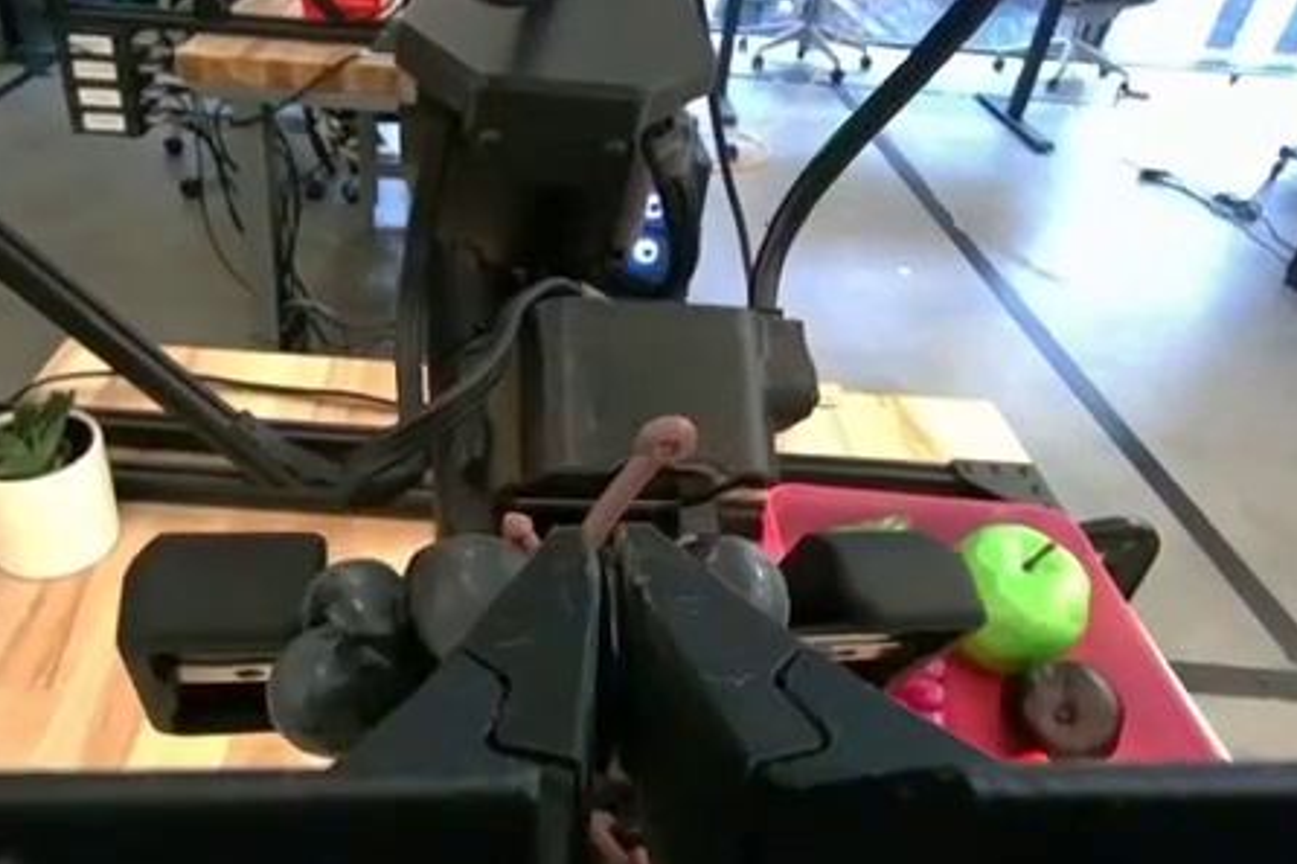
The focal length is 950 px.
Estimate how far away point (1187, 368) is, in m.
2.60
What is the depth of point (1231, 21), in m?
4.46
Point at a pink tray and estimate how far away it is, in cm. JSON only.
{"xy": [1164, 728], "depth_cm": 45.9}
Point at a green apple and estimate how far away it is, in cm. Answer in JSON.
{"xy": [1030, 574], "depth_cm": 51.5}
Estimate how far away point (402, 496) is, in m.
0.63
